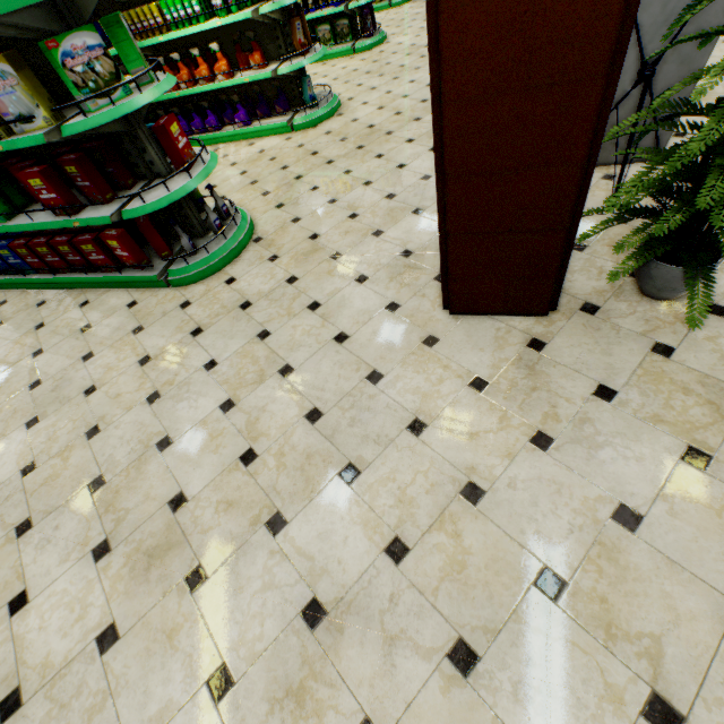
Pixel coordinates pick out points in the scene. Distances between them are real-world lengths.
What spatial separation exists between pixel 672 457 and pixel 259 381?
89.4 inches

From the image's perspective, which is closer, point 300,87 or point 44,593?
point 44,593

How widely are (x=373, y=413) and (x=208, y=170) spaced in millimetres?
2606

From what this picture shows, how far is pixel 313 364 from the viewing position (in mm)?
2443

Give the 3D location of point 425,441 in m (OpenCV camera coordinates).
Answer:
(0.34, 0.43, 1.93)

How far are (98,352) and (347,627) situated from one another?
114 inches

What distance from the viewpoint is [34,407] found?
2.78m

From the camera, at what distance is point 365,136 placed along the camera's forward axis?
4699mm

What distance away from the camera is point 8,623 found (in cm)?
181

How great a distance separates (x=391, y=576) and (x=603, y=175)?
3.49 meters

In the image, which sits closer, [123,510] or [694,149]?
[694,149]

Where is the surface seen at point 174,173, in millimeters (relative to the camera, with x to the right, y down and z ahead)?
(-1495, -1504, 2891)

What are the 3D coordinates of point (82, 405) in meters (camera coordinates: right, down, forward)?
(-2.08, 0.32, 2.68)

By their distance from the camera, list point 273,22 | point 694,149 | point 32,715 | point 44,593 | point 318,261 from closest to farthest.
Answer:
point 694,149
point 32,715
point 44,593
point 318,261
point 273,22

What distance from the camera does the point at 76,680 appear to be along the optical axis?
159 centimetres

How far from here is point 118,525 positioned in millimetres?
2016

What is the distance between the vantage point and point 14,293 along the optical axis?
13.3 ft

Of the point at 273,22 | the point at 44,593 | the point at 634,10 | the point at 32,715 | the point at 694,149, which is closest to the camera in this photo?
the point at 634,10

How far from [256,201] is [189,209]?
97 centimetres

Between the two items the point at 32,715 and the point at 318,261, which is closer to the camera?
the point at 32,715

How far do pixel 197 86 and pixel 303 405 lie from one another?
558cm

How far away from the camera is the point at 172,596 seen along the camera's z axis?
5.65 feet

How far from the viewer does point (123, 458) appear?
229 centimetres
